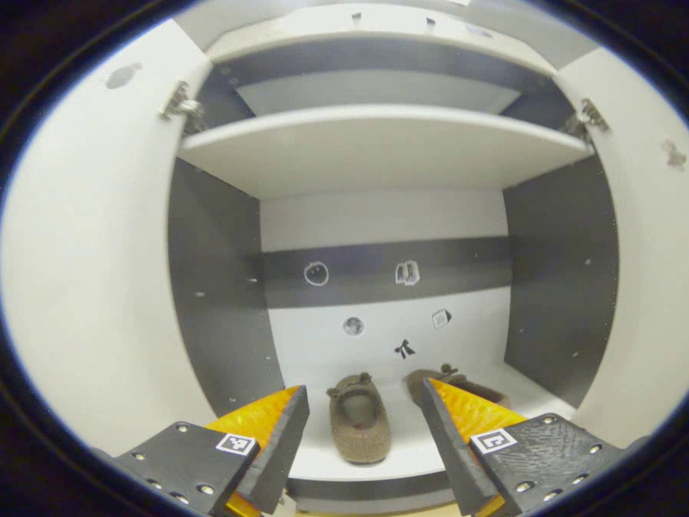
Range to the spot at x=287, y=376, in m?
0.425 meters
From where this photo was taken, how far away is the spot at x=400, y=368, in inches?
16.6 inches
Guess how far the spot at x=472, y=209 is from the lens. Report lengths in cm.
42.2 centimeters
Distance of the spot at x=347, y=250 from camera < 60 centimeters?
yes
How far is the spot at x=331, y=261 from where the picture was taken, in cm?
42.3 centimeters
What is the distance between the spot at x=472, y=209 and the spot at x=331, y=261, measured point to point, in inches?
11.5 inches
